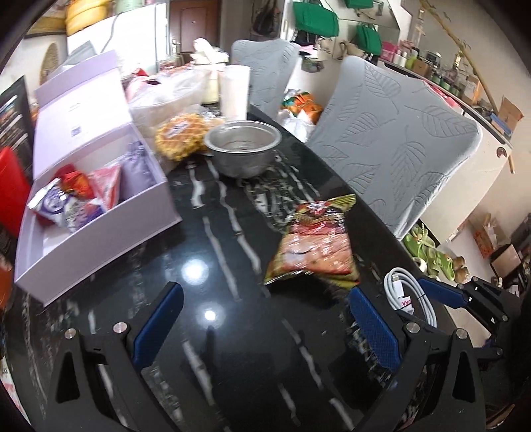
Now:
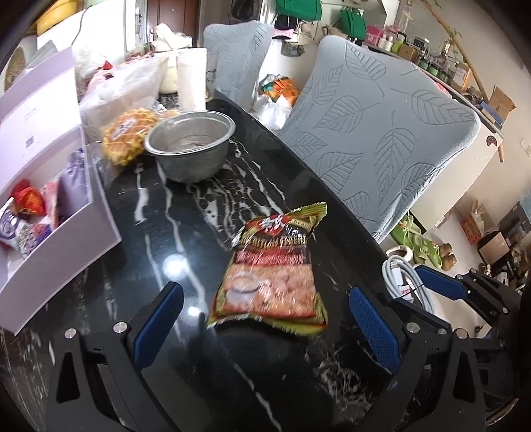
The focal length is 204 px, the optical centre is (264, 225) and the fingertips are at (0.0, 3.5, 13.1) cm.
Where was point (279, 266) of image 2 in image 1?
[324, 235]
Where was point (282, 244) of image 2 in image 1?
[325, 220]
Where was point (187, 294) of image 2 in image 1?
[244, 263]
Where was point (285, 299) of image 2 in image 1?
[329, 259]
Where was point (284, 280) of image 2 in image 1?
[328, 245]
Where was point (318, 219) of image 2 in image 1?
[350, 206]
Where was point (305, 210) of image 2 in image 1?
[339, 199]
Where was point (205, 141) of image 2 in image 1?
[251, 146]
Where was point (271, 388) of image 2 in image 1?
[314, 343]
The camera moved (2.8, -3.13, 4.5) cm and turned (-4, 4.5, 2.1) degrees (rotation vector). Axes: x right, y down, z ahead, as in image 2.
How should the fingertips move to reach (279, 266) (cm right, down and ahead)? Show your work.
In image 1: (324, 235)
Lens distortion: small
With the camera's turn undone = (324, 235) rotated by (4, -4.5, -2.1) degrees = (307, 219)
Disparity in y = 219 - 266 = -47 px
Pixels from centre = 219 - 225 = -6 px
Depth = (focal length × move down - pixels from centre × move ahead) / disparity = (204 × (-3.13) - (-6) × 4.5) / (-47) = (-638.52 - (-27)) / (-47) = -611.52 / (-47) = 13.0 cm
Right of the camera = (x - centre x) × depth / focal length = (279 - 264) × 13.0 / 204 = 1.0 cm
Down from the camera = (y - centre y) × depth / focal length = (266 - 225) × 13.0 / 204 = 2.6 cm
Offset = (right, down, depth) - fingertips = (1.0, 2.6, 13.0) - (0.0, 3.5, 13.1) = (1.0, -0.9, -0.1) cm
Is that point where the fingertips would close? yes
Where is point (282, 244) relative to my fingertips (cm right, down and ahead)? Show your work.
In image 1: (325, 220)
Lens distortion: small
With the camera's turn undone = (325, 220) rotated by (4, -4.5, -2.1) degrees = (308, 204)
Disparity in y = 204 - 244 = -40 px
Pixels from centre = 204 - 225 = -21 px
Depth = (focal length × move down - pixels from centre × move ahead) / disparity = (204 × (-3.13) - (-21) × 4.5) / (-40) = (-638.52 - (-94.5)) / (-40) = -544.02 / (-40) = 13.6 cm
Right of the camera = (x - centre x) × depth / focal length = (282 - 264) × 13.6 / 204 = 1.2 cm
Down from the camera = (y - centre y) × depth / focal length = (244 - 225) × 13.6 / 204 = 1.3 cm
Offset = (right, down, depth) - fingertips = (1.2, 1.3, 13.6) - (0.0, 3.5, 13.1) = (1.2, -2.2, 0.5) cm
Is that point where the fingertips would close? no
